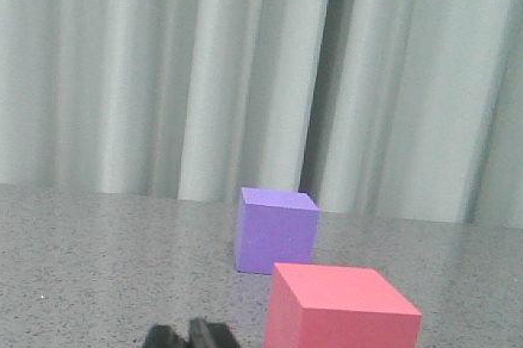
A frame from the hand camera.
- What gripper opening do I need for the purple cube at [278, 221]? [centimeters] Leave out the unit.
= 6.4
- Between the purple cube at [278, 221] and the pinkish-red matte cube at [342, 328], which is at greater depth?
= purple cube
